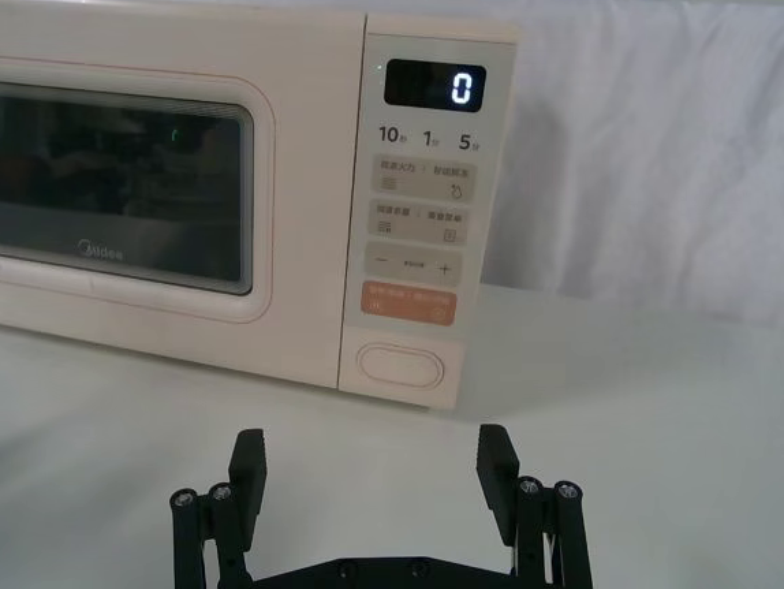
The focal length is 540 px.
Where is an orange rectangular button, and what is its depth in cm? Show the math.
Pixel: (394, 301)
Edges: (362, 295), (454, 310)
Apparent size = √((454 − 362)² + (310 − 295)²) = 93 px
Physical size ≈ 5.8 cm
Depth = focal length × physical size ÷ apparent size = 540 × 5.8 ÷ 93 = 33.7 cm
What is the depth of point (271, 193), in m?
0.33
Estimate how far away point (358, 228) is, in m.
0.33
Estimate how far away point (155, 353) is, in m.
0.40
